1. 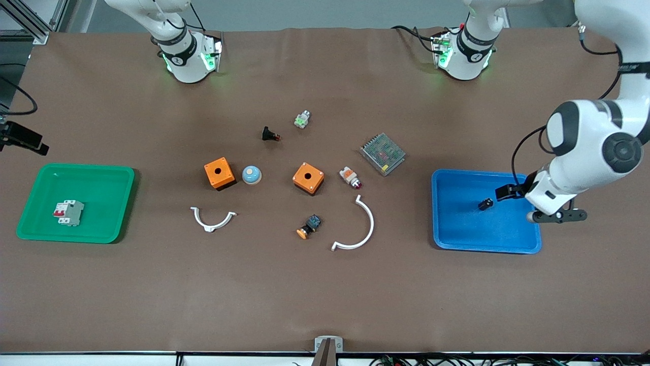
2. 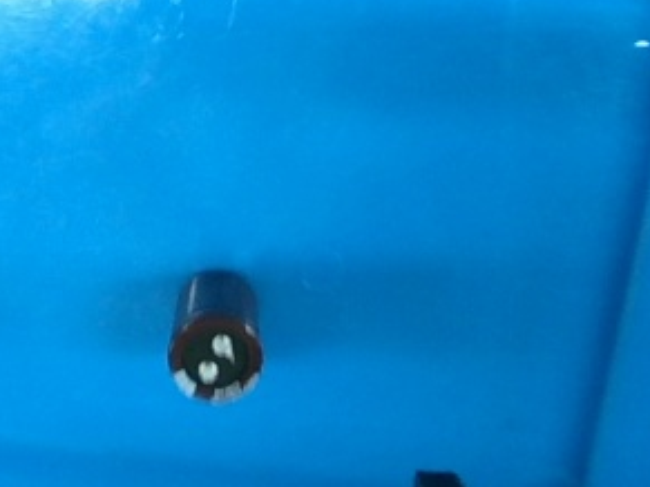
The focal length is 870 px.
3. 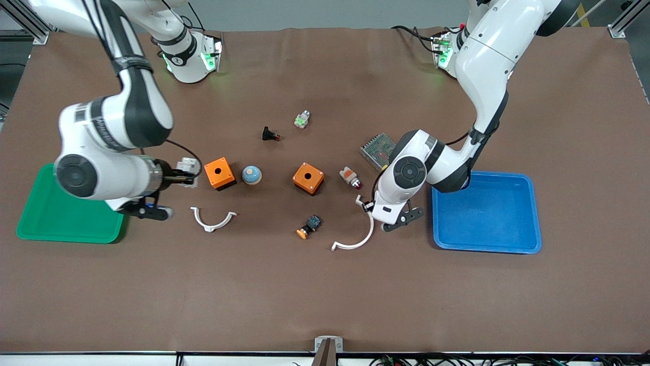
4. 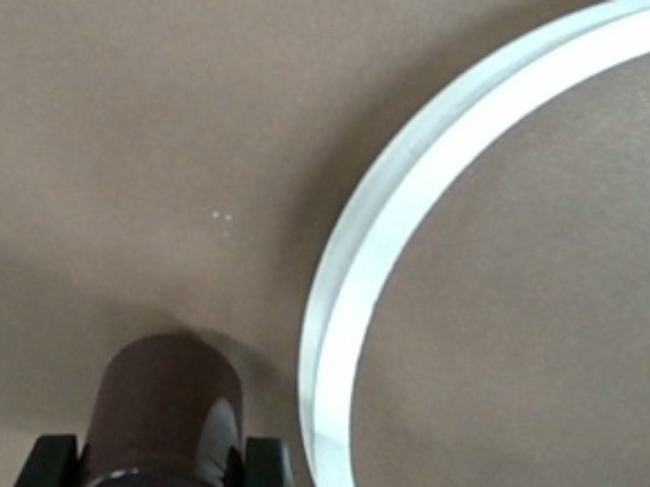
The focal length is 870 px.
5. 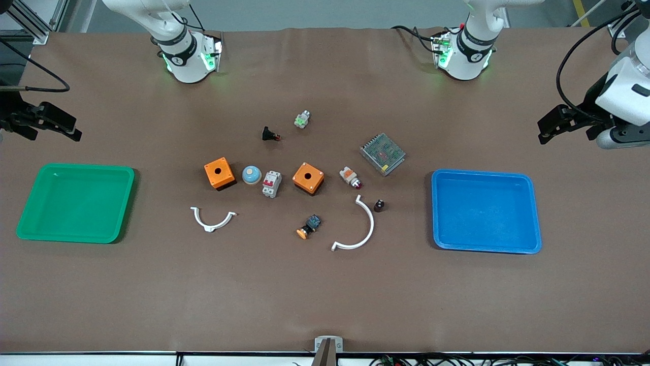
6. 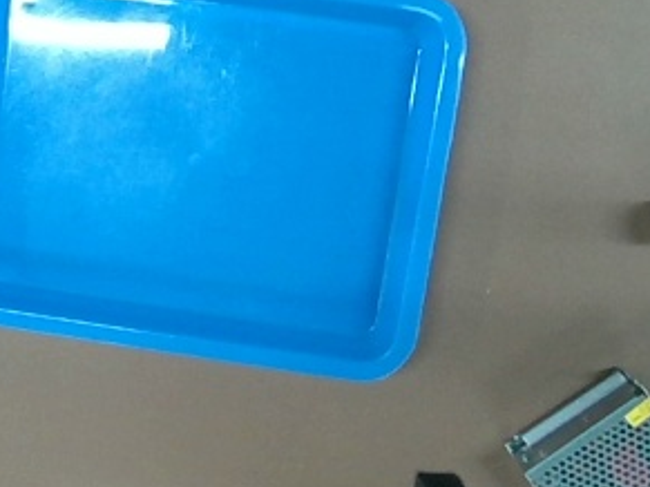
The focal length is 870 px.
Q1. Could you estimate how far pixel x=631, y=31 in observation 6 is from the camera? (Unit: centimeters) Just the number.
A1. 60.6

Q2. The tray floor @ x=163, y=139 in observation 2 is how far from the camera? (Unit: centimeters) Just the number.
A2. 29.8

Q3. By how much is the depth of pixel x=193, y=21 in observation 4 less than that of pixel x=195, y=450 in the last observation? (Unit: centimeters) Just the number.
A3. 47.6

